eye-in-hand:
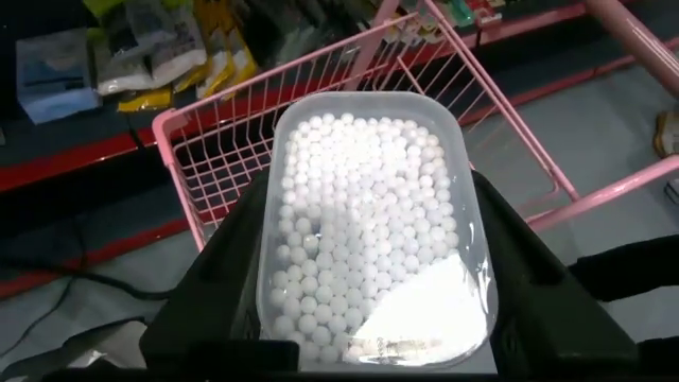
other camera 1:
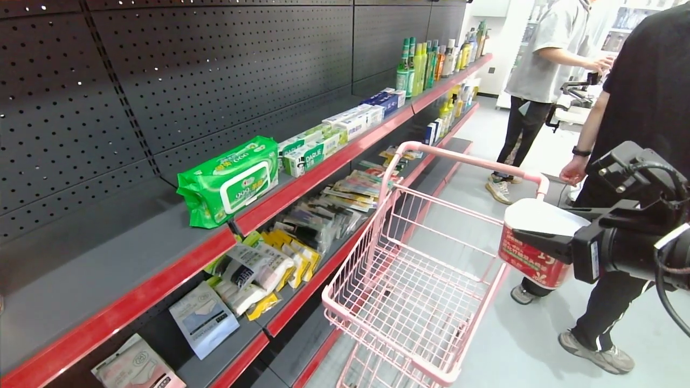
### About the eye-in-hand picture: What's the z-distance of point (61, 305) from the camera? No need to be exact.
about 3 ft

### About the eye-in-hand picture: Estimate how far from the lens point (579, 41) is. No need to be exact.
about 5 ft

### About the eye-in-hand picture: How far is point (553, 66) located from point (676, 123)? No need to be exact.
about 2 ft

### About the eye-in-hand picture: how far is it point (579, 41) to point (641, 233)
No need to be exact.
about 3 ft

